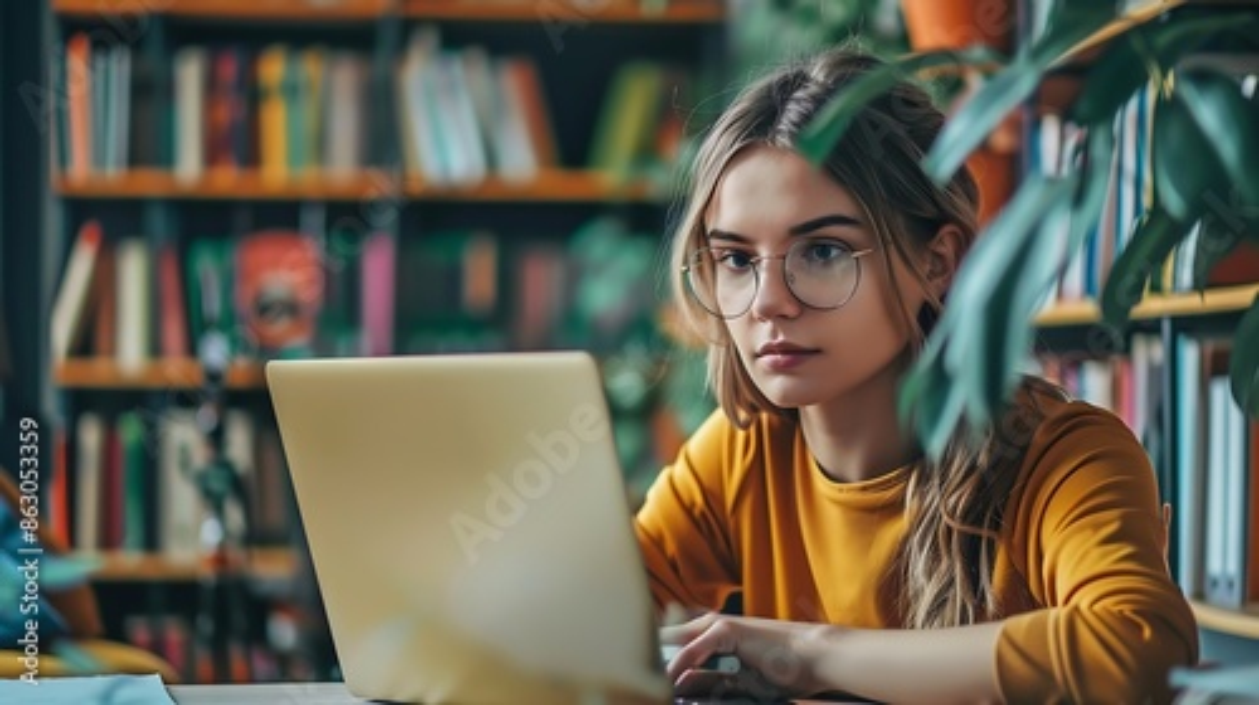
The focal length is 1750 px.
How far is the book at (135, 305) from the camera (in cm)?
365.2
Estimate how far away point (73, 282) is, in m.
3.623
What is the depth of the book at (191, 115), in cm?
365.0
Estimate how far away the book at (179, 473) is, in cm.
364.1
